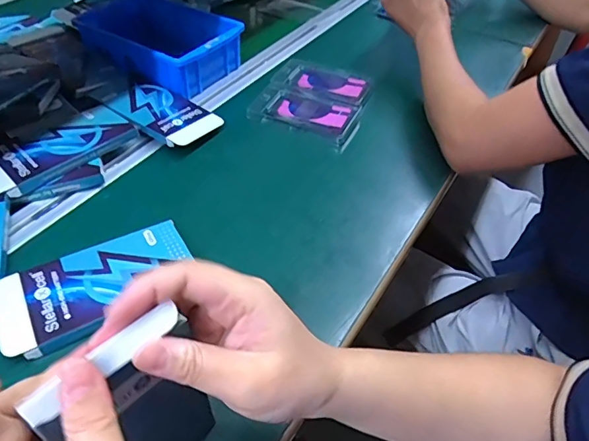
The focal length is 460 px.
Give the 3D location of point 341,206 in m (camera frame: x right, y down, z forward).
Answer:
(0.048, -0.014, 0.470)

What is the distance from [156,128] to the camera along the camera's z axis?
1.705 feet

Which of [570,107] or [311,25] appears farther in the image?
[311,25]

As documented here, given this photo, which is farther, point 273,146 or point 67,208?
point 273,146

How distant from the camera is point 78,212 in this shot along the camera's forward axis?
0.47m

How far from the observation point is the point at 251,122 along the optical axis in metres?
0.56

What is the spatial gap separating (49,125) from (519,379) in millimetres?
510

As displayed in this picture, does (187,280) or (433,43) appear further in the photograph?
(433,43)

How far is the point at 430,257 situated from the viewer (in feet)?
2.32

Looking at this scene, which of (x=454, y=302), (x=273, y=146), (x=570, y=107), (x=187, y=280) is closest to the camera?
(x=187, y=280)

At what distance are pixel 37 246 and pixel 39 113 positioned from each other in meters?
0.17

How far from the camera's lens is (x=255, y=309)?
23.2 centimetres

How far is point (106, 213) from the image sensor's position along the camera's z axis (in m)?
0.47

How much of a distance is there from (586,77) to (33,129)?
0.53 m

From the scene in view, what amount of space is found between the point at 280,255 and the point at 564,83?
11.17 inches

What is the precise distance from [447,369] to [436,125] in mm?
295

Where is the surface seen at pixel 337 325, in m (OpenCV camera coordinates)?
(0.036, 0.088, 0.390)

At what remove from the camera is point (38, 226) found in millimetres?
445

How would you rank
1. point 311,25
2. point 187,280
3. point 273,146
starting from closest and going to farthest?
point 187,280, point 273,146, point 311,25

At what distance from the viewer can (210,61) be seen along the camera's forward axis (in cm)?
59.5

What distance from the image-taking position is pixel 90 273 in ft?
1.27

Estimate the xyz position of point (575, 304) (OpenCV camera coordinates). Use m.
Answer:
(0.318, 0.095, 0.525)

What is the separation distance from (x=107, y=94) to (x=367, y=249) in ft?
1.19
